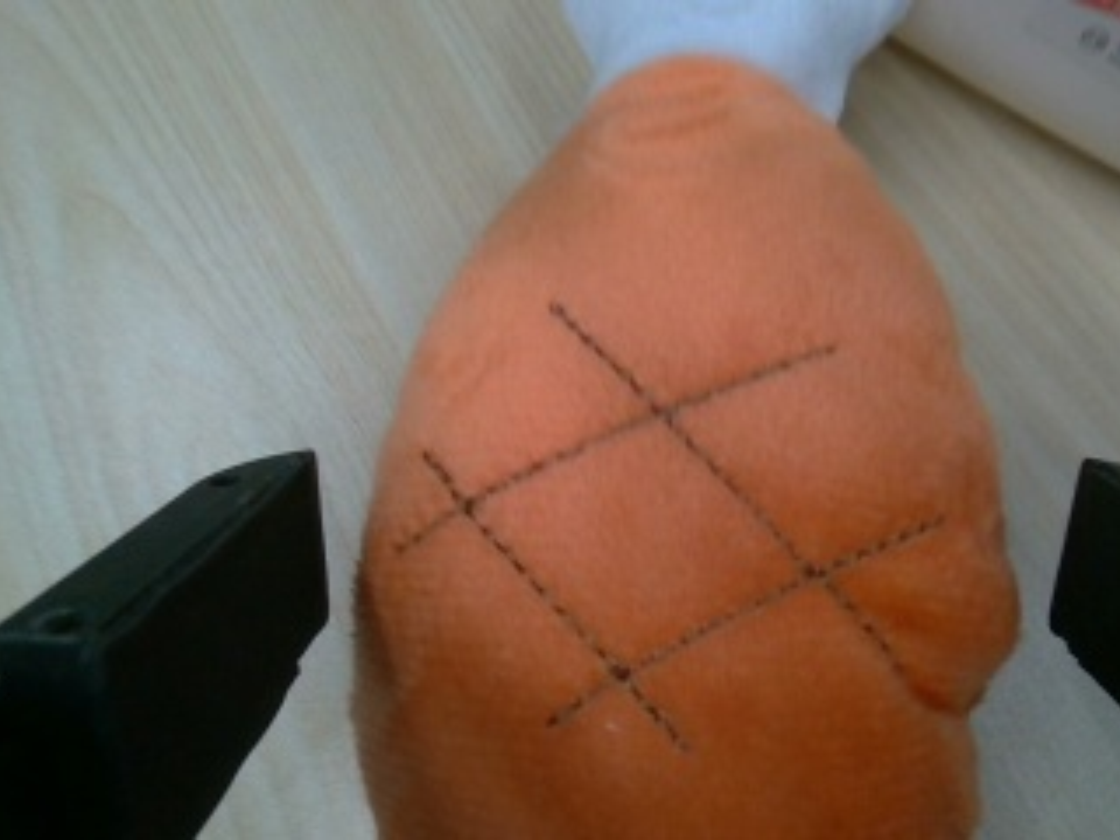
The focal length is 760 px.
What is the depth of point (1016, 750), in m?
0.117
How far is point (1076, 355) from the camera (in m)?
0.130
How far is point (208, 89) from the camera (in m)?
0.139
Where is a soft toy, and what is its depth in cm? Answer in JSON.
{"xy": [687, 617], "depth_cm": 7.1}
